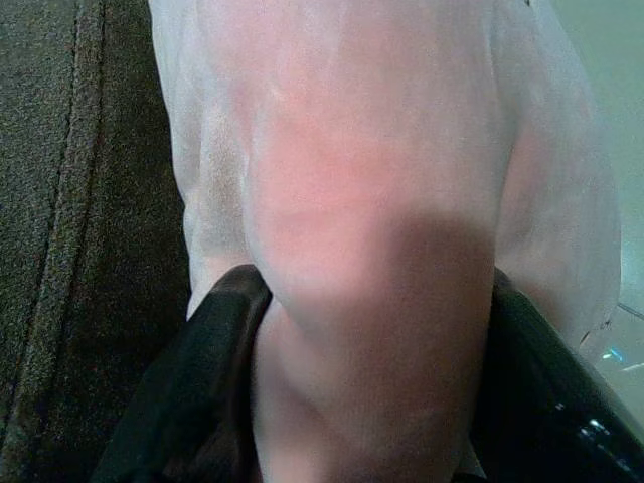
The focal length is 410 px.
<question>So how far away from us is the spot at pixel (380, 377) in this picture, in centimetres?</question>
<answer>Approx. 6.1 centimeters.</answer>
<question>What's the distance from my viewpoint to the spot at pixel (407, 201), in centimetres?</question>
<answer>Approx. 6.1 centimeters.</answer>
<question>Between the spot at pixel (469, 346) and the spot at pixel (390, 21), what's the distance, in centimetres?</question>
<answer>Approx. 5.3 centimeters.</answer>
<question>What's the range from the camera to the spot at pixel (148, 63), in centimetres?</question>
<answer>Approx. 14.7 centimeters.</answer>
